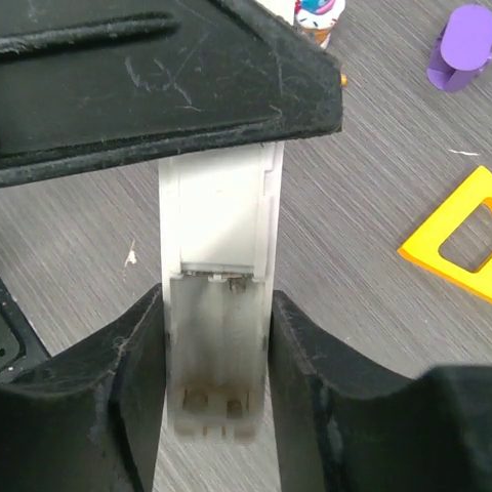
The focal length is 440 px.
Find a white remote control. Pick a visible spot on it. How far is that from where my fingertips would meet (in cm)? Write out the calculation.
Where the fingertips would meet: at (217, 297), depth ~ 14.9 cm
White remote control: at (219, 214), depth ~ 11.1 cm
Forward = object depth - fingertip depth = 11.1 - 14.9 = -3.8 cm
Right of the fingertips ~ 0.1 cm
Down from the fingertips ~ -2.5 cm
Total distance = sqrt(forward**2 + right**2 + down**2) = sqrt((-3.8)**2 + 0.1**2 + (-2.5)**2) = 4.5 cm
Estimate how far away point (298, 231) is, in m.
0.37
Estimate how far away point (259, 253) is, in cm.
11.4
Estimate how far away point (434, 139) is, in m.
0.38
